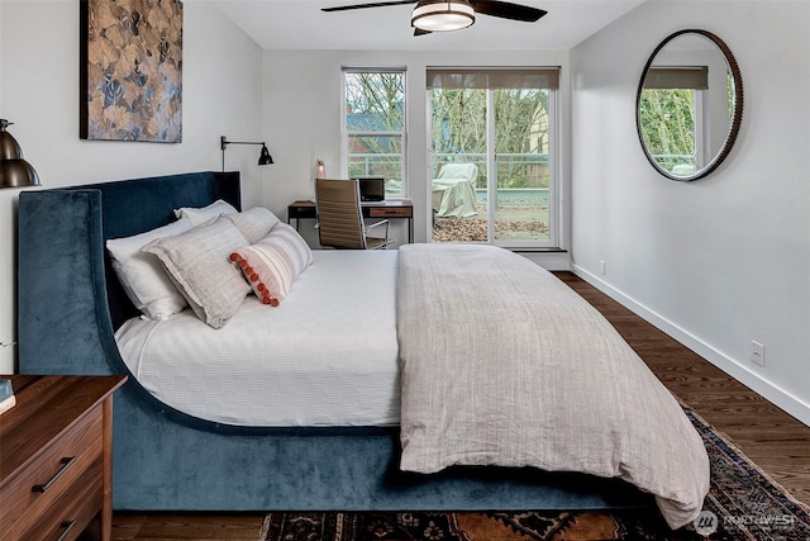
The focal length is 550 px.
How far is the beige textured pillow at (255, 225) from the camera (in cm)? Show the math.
Opposite edges: (229, 214), (256, 243)
Physical span ≈ 20.3 cm
Span in the image = √((256 - 229)² + (243 - 214)²) = 40 px
Distance from the camera = focal length × physical span / span in the image = 550 × 20.3 / 40 = 279.1 cm
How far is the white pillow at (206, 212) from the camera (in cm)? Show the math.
Opposite edges: (178, 218), (233, 206)
Physical span ≈ 28.3 cm
Span in the image = √((233 - 178)² + (218 - 206)²) = 56 px
Distance from the camera = focal length × physical span / span in the image = 550 × 28.3 / 56 = 277.9 cm
